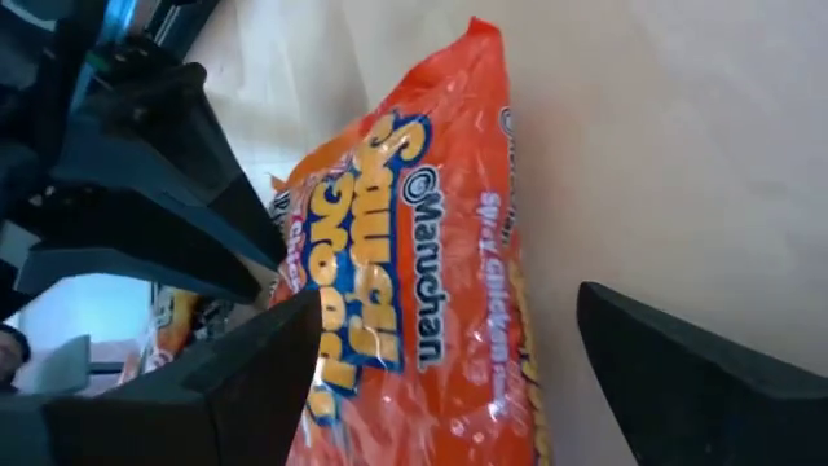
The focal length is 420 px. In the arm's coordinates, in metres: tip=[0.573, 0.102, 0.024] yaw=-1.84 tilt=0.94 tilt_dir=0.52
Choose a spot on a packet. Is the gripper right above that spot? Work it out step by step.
Packet: at (414, 285)
Spot straight below the gripper: (455, 305)
Gap right in the image ≈ -0.002 m
Gap up in the image ≈ 0.005 m
Image right, in the arm's axes = (cos(yaw), sin(yaw)) = (cos(-1.84), sin(-1.84)) = (-0.266, -0.964)
Image up, in the arm's axes = (-sin(yaw), cos(yaw)) = (0.964, -0.266)
Move = gap right × image right + gap up × image up = -0.002 × (-0.266, -0.964) + 0.005 × (0.964, -0.266) = (0.005, 0.001) m
New position = tip + move = (0.573, 0.102) + (0.005, 0.001) = (0.578, 0.103) m
Length of the move = √(0.005² + 0.001²) = 0.005 m
Lined up (within 0.02 m)? 0.005 < 0.02, so yes
